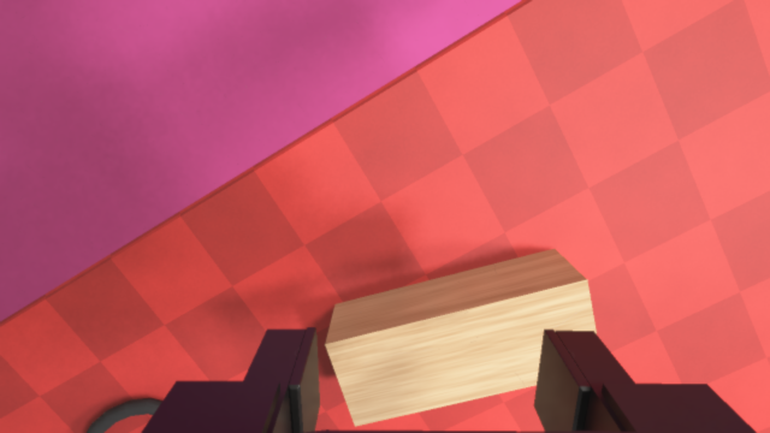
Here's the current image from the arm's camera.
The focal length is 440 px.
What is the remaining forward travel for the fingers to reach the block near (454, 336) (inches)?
Approx. 1.8 in.

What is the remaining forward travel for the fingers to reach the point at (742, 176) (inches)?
Approx. 3.0 in.

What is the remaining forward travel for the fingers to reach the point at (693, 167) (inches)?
Approx. 3.0 in.

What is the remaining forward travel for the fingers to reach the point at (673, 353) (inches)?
Approx. 2.9 in.

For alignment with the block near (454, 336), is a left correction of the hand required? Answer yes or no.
No.

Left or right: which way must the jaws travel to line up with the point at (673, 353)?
Right!

